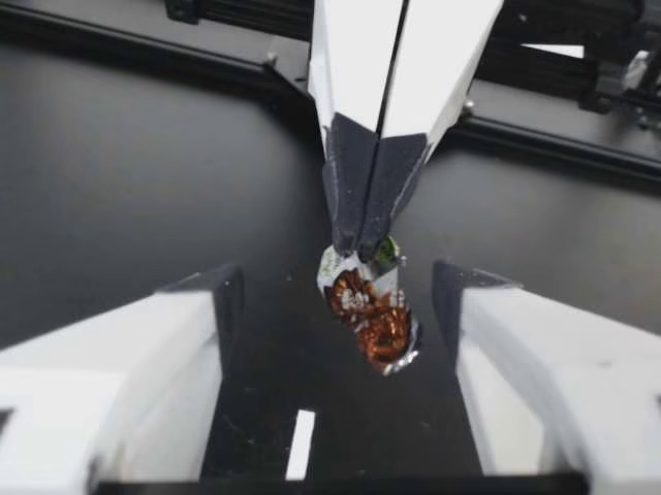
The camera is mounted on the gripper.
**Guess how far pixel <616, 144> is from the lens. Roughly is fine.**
approximately 26 in

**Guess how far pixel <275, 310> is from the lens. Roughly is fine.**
approximately 16 in

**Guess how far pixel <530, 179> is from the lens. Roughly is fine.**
approximately 23 in

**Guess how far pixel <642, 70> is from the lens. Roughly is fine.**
approximately 29 in

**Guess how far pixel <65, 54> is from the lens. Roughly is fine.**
approximately 23 in

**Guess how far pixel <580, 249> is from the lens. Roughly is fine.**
approximately 20 in

